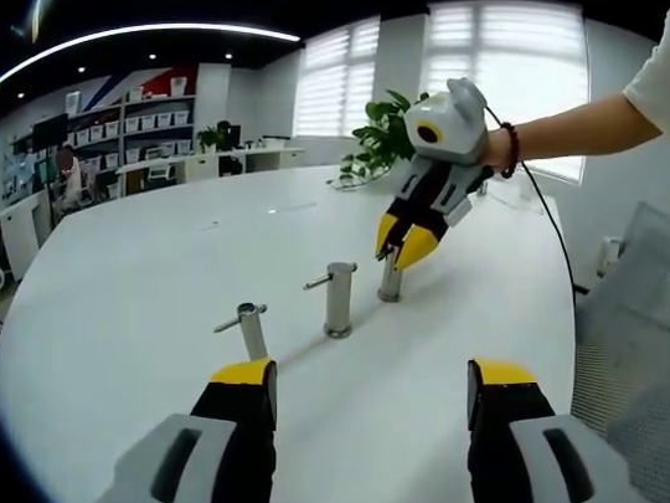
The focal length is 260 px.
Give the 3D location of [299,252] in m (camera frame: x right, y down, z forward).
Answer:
(-0.052, 0.002, 0.381)

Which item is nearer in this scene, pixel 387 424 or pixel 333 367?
pixel 387 424

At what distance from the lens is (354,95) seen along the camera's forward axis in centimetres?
304.8

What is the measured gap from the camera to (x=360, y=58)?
9.207 feet

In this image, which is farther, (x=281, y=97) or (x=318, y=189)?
(x=281, y=97)

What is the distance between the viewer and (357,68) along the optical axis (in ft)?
9.476

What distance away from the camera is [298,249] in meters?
0.391

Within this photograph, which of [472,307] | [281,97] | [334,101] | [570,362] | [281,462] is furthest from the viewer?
[281,97]

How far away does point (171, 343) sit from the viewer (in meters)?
0.196

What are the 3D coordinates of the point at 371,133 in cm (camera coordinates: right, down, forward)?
(11.4, -39.1, 79.9)

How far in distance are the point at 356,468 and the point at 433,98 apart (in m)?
0.305

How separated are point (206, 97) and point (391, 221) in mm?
5586

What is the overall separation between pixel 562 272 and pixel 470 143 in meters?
0.338

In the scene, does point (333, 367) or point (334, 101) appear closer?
point (333, 367)

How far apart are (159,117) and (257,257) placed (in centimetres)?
525.2

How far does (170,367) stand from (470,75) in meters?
2.891

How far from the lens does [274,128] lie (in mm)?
4548

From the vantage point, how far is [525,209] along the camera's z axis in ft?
2.608

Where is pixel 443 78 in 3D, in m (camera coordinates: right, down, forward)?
(1.074, -1.805, 2.112)

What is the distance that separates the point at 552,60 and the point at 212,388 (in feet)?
9.222

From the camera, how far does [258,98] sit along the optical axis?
15.743 feet

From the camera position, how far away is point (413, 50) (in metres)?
2.189

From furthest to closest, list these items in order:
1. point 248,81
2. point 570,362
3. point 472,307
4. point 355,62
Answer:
point 248,81 → point 355,62 → point 472,307 → point 570,362
